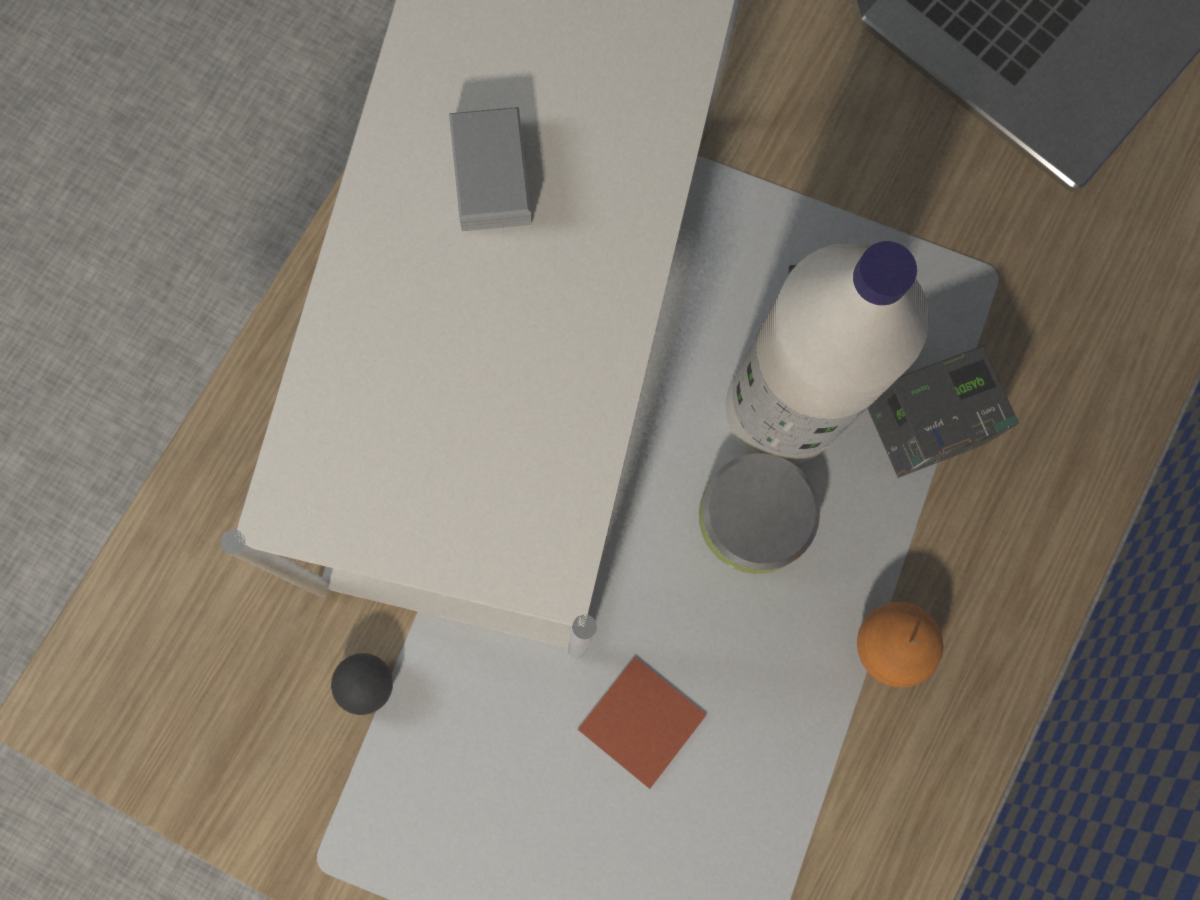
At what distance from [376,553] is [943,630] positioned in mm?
463

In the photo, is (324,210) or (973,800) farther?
(324,210)

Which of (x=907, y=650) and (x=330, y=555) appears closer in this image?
(x=330, y=555)

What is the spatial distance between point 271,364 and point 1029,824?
40.61 inches

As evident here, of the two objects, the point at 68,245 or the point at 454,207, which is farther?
the point at 68,245

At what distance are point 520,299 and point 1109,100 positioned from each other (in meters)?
0.583

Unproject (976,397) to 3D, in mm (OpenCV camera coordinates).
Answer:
(265, -37, 888)

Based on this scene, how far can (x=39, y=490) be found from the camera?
1607mm

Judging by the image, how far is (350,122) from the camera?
1.722 meters

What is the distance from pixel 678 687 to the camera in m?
0.912

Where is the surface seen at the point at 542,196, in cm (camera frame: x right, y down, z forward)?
(-3.2, -14.2, 70.4)

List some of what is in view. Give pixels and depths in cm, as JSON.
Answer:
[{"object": "bottle", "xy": [828, 349], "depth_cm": 70.4}, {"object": "tile", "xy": [642, 722], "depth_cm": 90.4}]

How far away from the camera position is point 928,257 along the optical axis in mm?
985

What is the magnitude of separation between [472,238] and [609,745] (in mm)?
393

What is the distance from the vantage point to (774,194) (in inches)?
39.05

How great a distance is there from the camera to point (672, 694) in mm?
909

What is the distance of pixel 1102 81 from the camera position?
1009 mm

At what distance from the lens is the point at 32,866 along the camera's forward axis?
4.973 feet
